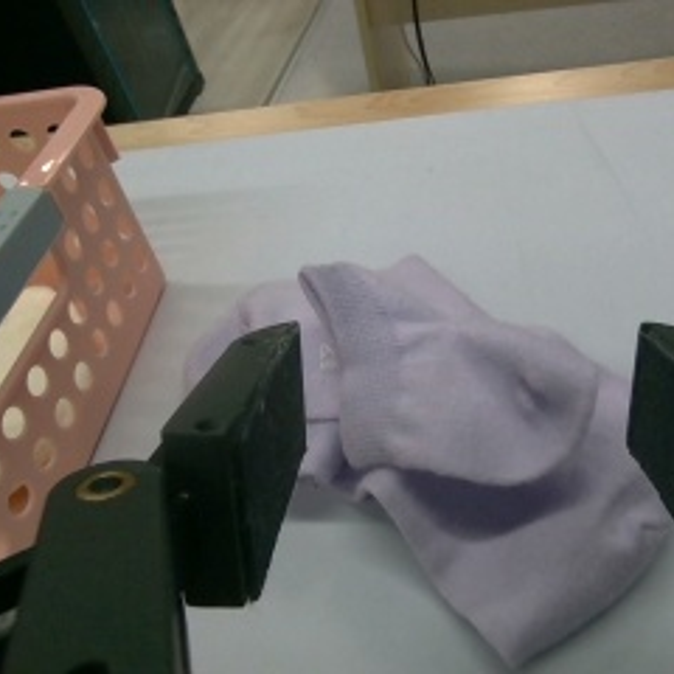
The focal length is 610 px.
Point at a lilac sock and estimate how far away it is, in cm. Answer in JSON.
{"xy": [459, 422], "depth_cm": 15.6}
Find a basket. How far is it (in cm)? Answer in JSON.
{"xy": [99, 254], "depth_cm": 21.1}
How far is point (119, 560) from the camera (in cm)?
5.6
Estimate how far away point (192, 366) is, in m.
0.220
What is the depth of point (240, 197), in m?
0.303
